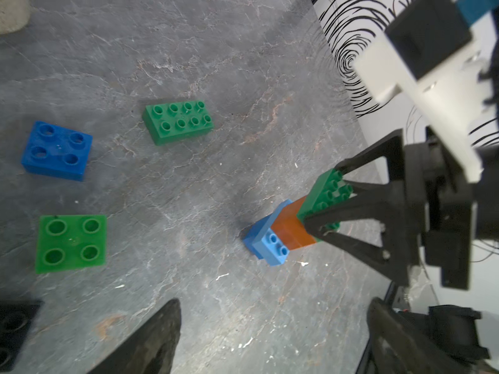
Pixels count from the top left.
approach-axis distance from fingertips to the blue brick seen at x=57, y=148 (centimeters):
8.6
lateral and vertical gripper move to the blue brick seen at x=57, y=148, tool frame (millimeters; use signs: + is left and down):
[+156, -44]
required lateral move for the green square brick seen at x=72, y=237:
left
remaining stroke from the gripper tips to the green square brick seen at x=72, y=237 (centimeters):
4.2
